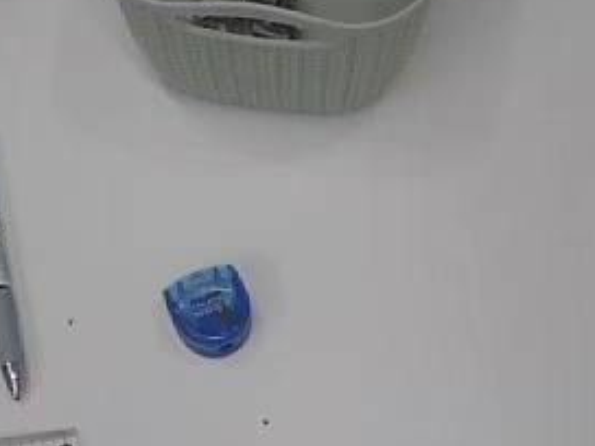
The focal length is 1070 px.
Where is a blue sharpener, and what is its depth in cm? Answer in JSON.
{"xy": [204, 309], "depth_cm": 48.5}
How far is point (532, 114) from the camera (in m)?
0.536
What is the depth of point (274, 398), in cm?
48.9
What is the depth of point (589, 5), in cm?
55.7
